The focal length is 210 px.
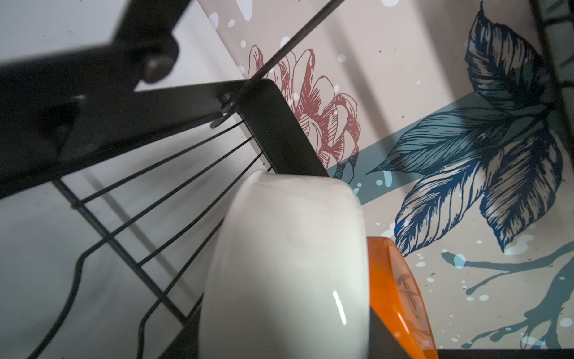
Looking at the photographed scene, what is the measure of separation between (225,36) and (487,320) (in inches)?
26.25

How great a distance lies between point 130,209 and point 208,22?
0.874 ft

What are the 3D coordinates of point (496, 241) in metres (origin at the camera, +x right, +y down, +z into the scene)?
(0.338, 0.094, 0.340)

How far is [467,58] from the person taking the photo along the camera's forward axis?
25.9 centimetres

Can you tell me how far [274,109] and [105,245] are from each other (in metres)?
0.145

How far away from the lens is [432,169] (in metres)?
0.324

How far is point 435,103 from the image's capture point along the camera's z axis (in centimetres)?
28.8

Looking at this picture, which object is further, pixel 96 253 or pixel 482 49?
pixel 482 49

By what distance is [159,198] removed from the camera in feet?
0.460

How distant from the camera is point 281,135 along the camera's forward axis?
195 mm

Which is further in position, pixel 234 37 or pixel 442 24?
pixel 234 37

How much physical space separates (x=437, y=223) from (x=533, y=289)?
186 millimetres

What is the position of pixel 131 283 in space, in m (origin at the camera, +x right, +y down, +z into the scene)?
(-0.084, 0.053, 0.112)

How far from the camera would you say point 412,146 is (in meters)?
0.318

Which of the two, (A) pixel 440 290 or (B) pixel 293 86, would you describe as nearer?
(B) pixel 293 86

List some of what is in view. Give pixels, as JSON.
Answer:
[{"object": "white bowl", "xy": [285, 267]}]

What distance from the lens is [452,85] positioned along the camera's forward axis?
274 mm

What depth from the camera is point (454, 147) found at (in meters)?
0.303
